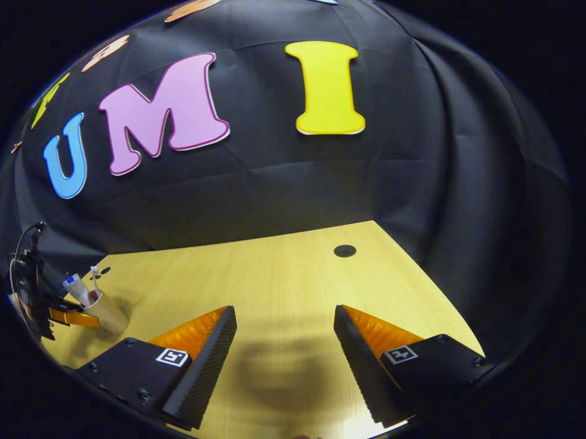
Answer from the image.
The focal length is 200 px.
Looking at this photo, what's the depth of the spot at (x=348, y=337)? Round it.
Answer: About 10 cm.
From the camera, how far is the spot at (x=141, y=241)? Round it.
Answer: About 54 cm.
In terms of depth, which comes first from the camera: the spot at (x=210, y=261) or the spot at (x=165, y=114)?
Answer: The spot at (x=165, y=114).
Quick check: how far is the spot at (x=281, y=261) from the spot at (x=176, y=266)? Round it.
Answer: About 32 cm.
